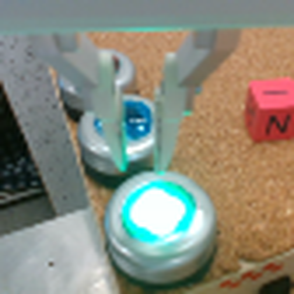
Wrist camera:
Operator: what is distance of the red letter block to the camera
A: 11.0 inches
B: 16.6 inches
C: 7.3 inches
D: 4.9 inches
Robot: A: 11.0 inches
